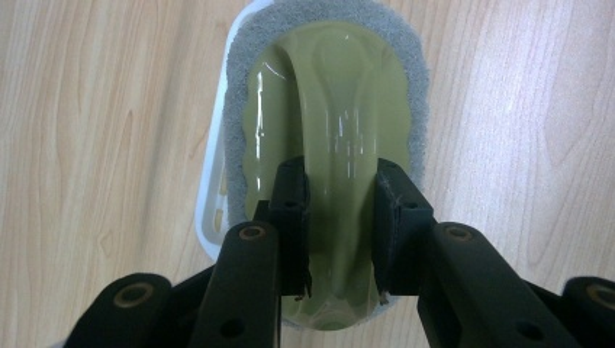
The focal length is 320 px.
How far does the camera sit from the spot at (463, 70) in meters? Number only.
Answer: 0.188
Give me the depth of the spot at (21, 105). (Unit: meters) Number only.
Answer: 0.257
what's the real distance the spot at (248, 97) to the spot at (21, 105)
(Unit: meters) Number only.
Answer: 0.262
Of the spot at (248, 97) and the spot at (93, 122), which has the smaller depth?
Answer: spot at (248, 97)
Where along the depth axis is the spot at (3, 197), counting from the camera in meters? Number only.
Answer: 0.261
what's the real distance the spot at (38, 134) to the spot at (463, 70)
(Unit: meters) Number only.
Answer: 0.320
